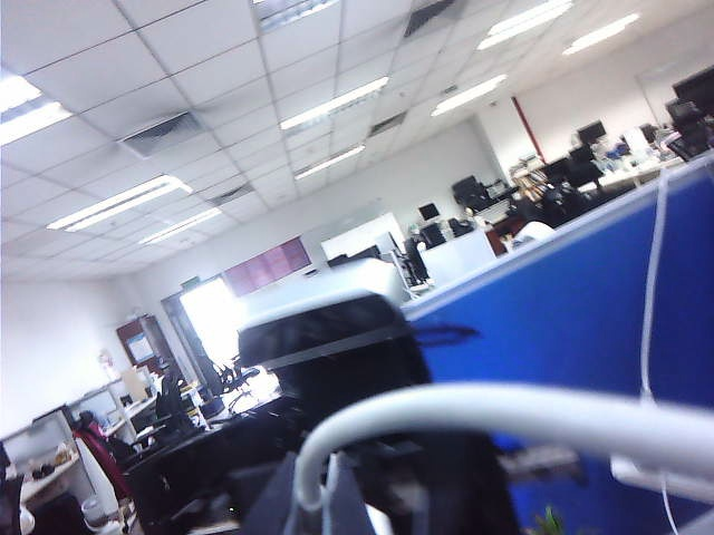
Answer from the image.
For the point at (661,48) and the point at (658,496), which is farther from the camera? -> the point at (661,48)
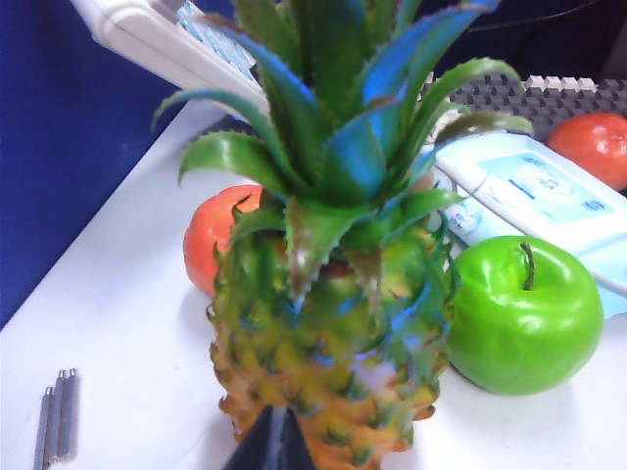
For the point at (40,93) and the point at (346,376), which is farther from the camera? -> the point at (40,93)
